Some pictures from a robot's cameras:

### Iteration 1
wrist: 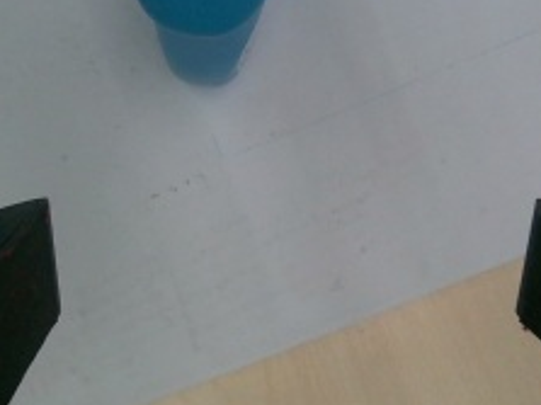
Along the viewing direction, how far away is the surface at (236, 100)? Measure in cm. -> 30.8 cm

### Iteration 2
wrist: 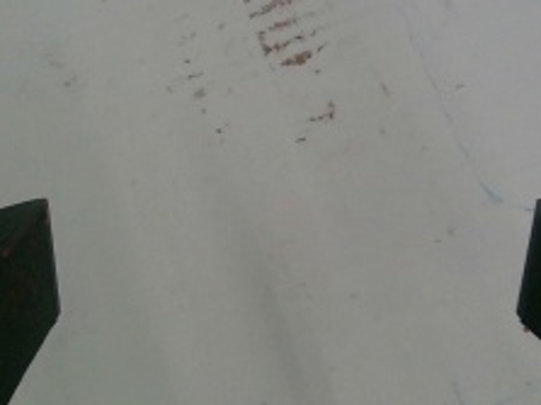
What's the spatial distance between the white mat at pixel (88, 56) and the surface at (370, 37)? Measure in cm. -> 14.9 cm
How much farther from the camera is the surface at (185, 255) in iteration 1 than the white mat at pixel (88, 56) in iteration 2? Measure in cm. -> 4.2 cm
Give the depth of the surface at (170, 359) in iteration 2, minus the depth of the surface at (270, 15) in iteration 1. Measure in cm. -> -6.2 cm
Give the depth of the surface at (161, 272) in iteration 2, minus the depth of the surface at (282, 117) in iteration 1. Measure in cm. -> -6.0 cm
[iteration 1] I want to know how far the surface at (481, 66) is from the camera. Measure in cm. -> 32.3 cm
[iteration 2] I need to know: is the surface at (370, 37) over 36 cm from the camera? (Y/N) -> N
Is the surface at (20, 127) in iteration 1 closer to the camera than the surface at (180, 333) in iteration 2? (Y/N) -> N
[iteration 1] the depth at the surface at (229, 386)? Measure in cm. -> 32.4 cm
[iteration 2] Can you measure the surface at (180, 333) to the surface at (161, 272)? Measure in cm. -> 3.0 cm
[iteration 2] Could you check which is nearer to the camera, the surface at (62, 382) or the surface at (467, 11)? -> the surface at (62, 382)
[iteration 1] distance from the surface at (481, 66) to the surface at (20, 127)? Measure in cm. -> 27.5 cm
